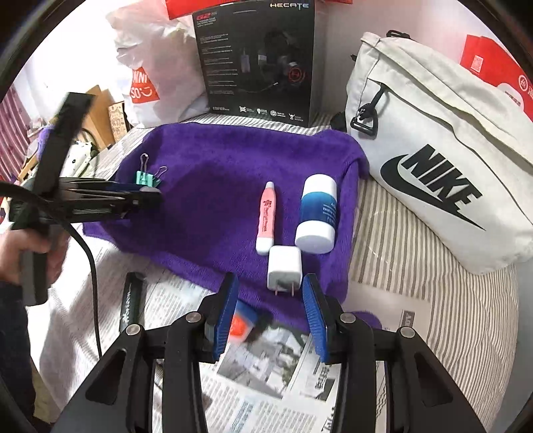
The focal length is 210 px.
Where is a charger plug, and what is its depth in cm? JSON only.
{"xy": [285, 264], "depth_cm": 15.7}
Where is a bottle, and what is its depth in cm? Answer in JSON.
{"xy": [317, 213], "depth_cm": 17.8}
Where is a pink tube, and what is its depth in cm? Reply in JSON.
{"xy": [266, 216], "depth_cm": 20.6}
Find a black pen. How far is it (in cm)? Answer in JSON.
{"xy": [132, 303], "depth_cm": 16.4}
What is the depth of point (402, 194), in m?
0.208
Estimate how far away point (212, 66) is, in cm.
27.6
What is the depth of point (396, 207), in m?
0.229
